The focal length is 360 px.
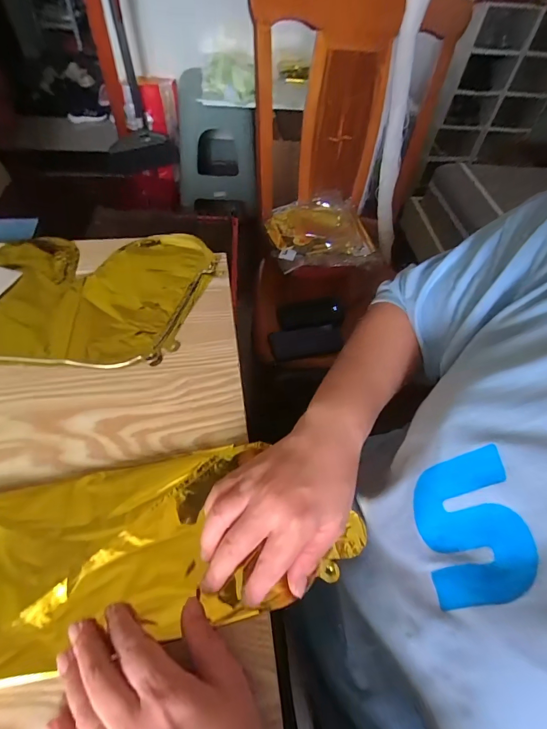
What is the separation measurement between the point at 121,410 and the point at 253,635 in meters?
0.227

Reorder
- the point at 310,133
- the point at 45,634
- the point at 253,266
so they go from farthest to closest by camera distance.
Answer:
the point at 253,266
the point at 310,133
the point at 45,634

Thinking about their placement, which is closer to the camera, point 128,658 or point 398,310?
point 128,658

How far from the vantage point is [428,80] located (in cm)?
91.2

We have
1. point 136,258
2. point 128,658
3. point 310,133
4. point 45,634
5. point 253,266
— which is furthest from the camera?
point 253,266

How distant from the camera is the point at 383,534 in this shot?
0.283 metres

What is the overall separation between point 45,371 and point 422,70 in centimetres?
107.7

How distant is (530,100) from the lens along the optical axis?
2064 mm

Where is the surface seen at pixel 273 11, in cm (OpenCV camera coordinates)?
(0.0, -74.6, 77.0)

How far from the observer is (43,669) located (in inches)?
9.77

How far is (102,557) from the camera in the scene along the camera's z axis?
0.286m

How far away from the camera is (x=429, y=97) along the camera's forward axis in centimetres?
94.8

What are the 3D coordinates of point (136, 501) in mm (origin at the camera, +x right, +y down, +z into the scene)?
(-116, 116, 310)

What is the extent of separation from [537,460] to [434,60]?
108.3 centimetres

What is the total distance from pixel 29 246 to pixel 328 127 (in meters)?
0.789

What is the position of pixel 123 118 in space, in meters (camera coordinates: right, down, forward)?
(-0.778, -1.276, 1.890)

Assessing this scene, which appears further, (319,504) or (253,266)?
(253,266)

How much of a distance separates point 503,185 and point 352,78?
59.33 inches

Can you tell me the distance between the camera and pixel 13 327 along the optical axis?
413 millimetres

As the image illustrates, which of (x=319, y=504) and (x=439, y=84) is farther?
(x=439, y=84)

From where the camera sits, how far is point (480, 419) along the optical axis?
0.218 metres

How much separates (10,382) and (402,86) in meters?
1.070

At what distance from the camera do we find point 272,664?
26.2cm
